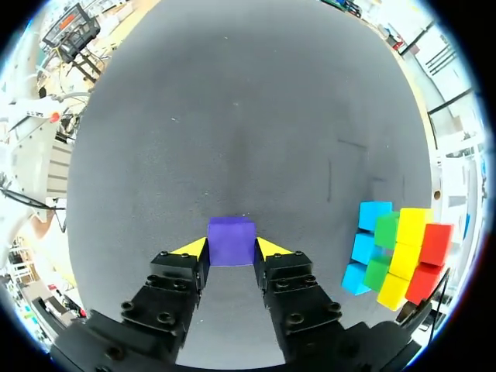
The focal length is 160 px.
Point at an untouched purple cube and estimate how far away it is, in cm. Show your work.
Position in the image: (231, 235)
Edge pixels: (208, 241), (254, 241)
Size in pixels = 254 - 208 = 46 px
True size ~ 3.0 cm
Distance from the camera = focal length * true size / size in pixels = 160 * 3.0 / 46 = 10.4 cm
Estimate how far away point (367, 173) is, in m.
0.148
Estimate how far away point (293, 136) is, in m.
0.149
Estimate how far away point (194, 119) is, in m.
0.147
